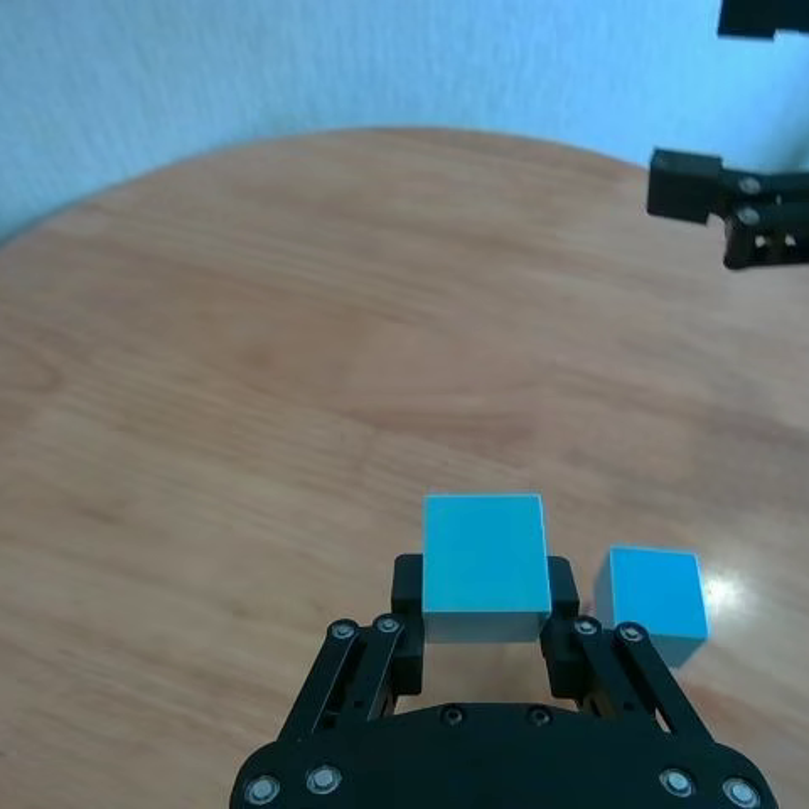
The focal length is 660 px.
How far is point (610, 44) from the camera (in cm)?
76.1
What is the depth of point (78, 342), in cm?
36.3
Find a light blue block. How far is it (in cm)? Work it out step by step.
Pixel: (484, 555)
Endpoints: (487, 494), (487, 641)
Span in the image = 641 - 494 = 147 px
Physical span ≈ 3.5 cm
Depth = focal length * physical span / span in the image = 660 * 3.5 / 147 = 15.7 cm
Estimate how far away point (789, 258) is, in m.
0.170
